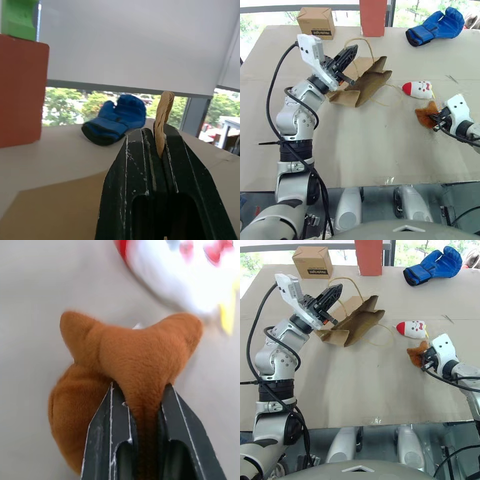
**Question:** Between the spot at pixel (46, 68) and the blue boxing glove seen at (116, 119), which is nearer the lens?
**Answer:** Between the blue boxing glove seen at (116, 119) and the spot at pixel (46, 68), the one that comes first in depth is the spot at pixel (46, 68).

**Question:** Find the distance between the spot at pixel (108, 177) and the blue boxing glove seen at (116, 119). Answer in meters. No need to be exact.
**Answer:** Straight-line distance, the spot at pixel (108, 177) to the blue boxing glove seen at (116, 119): 0.54 metres.

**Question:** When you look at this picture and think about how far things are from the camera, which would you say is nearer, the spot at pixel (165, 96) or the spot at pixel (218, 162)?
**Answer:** In the depth comparison of the spot at pixel (165, 96) and the spot at pixel (218, 162), the closer one is the spot at pixel (165, 96).

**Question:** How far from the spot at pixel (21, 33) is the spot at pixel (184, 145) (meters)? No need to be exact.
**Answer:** The vector from the spot at pixel (184, 145) to the spot at pixel (21, 33) has a length of 0.41 metres.

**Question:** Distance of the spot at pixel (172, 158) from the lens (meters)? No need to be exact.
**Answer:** The camera is separated from the spot at pixel (172, 158) by 0.06 metres.

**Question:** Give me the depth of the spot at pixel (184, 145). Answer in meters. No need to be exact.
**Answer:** Looking through the camera, the spot at pixel (184, 145) is about 0.07 metres away.

